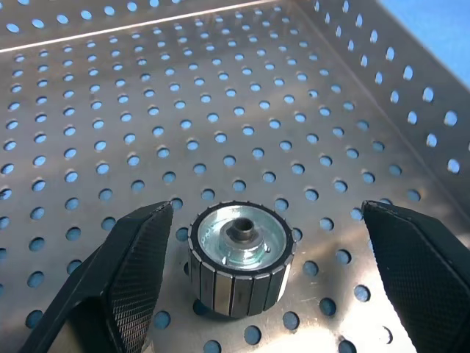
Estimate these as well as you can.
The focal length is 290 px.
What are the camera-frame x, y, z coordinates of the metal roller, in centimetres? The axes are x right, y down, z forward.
0.4, 2.2, 9.2
